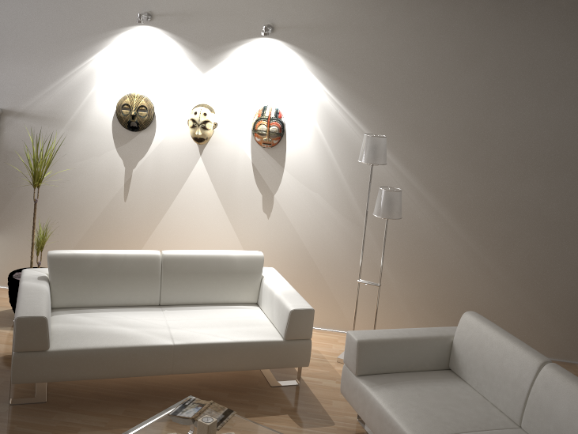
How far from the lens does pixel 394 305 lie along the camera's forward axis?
5.64 meters

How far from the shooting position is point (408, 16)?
203 inches

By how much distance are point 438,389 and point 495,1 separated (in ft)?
9.51

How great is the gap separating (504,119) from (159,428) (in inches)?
131

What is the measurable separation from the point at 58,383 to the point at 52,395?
0.16m

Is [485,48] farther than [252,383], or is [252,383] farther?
[485,48]

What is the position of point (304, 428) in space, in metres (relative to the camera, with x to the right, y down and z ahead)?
(0.10, 1.22, 4.22)

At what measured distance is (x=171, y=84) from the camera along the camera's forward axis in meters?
5.48

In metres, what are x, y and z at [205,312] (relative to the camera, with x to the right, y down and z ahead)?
(-0.56, 0.63, 4.75)

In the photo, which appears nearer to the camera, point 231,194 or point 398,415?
point 398,415

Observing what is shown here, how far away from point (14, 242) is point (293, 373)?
2660 mm

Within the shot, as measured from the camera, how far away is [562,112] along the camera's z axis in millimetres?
5179

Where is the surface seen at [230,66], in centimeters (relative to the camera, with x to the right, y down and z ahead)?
(-46, -119, 539)

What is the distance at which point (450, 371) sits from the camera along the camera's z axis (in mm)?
4236

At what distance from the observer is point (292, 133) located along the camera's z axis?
545 cm

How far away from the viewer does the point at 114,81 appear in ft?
18.1

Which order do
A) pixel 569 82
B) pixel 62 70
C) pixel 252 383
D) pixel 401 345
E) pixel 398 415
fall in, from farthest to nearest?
pixel 62 70 → pixel 569 82 → pixel 252 383 → pixel 401 345 → pixel 398 415

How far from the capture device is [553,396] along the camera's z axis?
345 cm

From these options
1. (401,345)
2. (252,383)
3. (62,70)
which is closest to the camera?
(401,345)

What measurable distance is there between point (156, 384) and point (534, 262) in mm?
2967

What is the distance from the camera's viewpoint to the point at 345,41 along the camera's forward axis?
17.2ft

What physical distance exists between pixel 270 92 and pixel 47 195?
80.7 inches

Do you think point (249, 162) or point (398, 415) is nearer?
point (398, 415)
